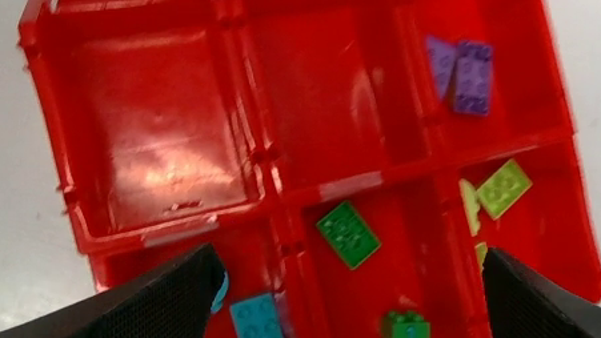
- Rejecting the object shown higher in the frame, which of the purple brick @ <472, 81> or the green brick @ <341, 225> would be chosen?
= the green brick
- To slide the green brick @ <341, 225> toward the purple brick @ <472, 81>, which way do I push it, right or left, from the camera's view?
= right
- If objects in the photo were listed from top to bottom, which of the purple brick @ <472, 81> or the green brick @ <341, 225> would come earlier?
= the purple brick
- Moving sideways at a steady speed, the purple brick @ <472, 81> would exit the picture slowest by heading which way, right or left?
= left
